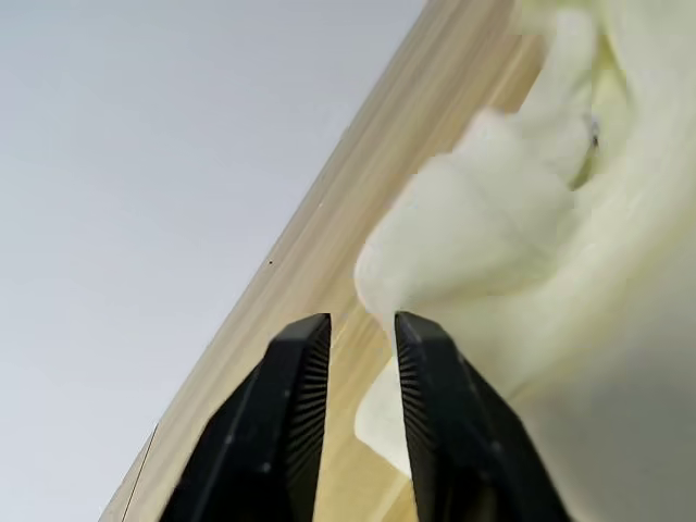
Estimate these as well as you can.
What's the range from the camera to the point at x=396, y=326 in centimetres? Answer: 8.8
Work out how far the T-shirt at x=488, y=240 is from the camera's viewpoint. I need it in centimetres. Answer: 10.7
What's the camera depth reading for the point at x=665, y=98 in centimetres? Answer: 12.1
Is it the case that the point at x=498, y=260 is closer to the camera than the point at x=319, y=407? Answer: No.
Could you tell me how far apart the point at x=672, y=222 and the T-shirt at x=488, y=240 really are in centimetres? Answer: 7.1
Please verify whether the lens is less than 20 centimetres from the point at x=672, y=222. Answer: Yes.
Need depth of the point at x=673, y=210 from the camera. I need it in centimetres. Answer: 11.7
